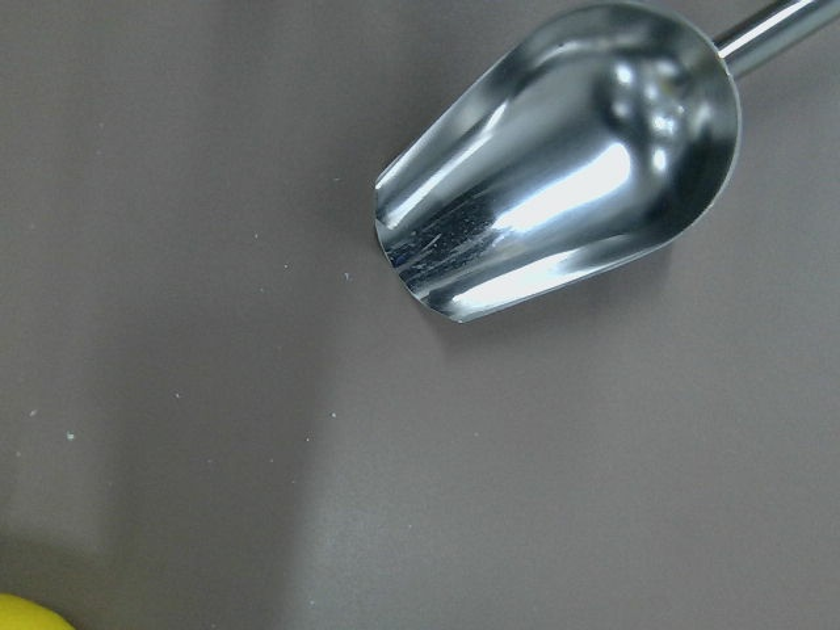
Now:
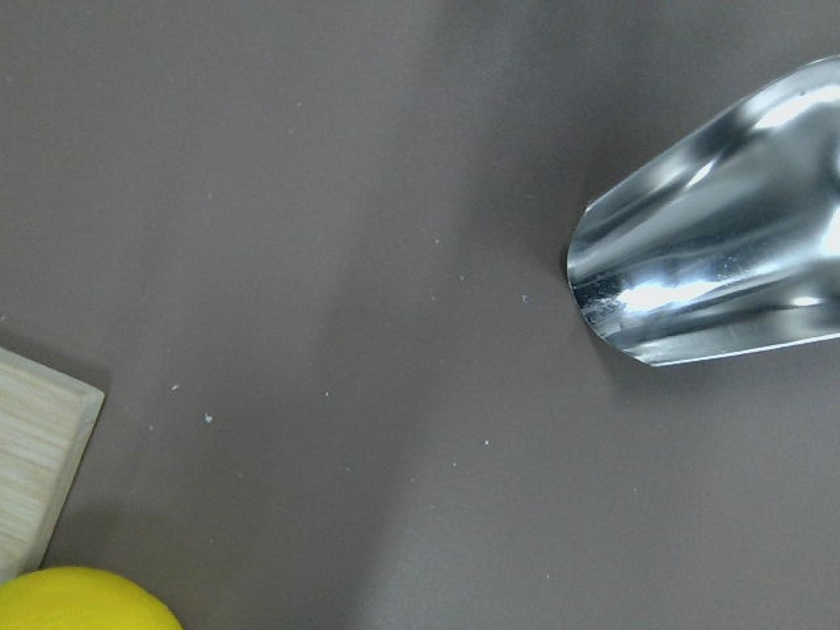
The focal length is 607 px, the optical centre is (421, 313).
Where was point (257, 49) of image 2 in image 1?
[51, 75]
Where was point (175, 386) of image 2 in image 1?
[33, 412]
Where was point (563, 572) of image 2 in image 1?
[425, 521]
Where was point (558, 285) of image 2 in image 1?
[377, 258]
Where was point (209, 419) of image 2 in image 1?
[71, 437]
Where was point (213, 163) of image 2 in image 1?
[29, 193]
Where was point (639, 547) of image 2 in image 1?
[490, 487]
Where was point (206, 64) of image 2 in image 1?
[5, 99]
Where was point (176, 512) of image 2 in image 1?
[57, 528]
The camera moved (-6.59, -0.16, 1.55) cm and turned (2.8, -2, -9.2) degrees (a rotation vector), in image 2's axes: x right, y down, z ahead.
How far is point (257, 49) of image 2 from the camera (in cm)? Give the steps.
Same point in image 1: (51, 75)
Lens distortion: small
With the camera's turn undone = (51, 75) rotated by (-2.8, 2, 9.2) degrees = (125, 61)
Disparity in x = 125 − 257 = -132 px
Pixels from centre = 125 − 421 = -296 px
Depth = (focal length × move right − pixels from centre × move ahead) ÷ disparity = (607 × (-6.59) − (-296) × 1.55) ÷ (-132) = (-4000.13 − (-458.8)) ÷ (-132) = -3541.33 ÷ (-132) = 26.8 cm
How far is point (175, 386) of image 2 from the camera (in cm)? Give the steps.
Same point in image 1: (33, 412)
Lens distortion: small
With the camera's turn undone = (33, 412) rotated by (-2.8, 2, 9.2) degrees = (47, 379)
Disparity in x = 47 − 175 = -128 px
Pixels from centre = 47 − 421 = -374 px
Depth = (focal length × move right − pixels from centre × move ahead) ÷ disparity = (607 × (-6.59) − (-374) × 1.55) ÷ (-128) = (-4000.13 − (-579.7)) ÷ (-128) = -3420.43 ÷ (-128) = 26.7 cm
